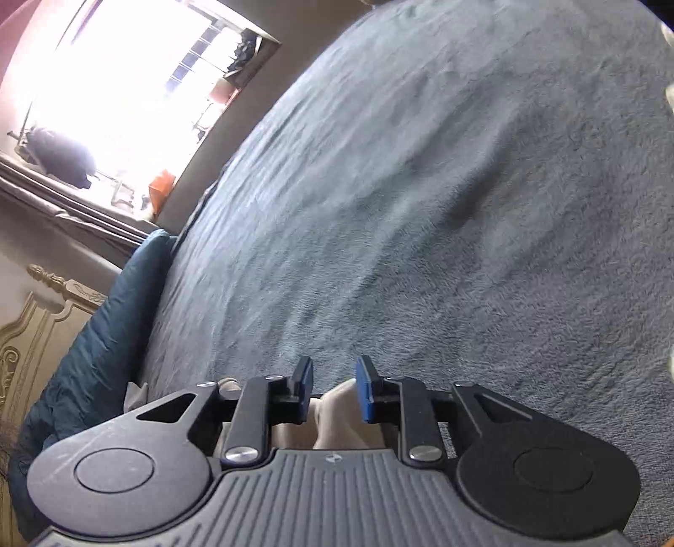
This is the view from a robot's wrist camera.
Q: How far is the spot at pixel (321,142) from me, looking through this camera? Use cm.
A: 48.0 centimeters
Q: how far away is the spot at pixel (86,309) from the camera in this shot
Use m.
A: 1.395 meters
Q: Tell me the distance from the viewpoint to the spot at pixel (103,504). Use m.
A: 0.035 meters
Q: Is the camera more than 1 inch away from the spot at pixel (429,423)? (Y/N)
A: Y
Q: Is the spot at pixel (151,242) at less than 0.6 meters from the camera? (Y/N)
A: N
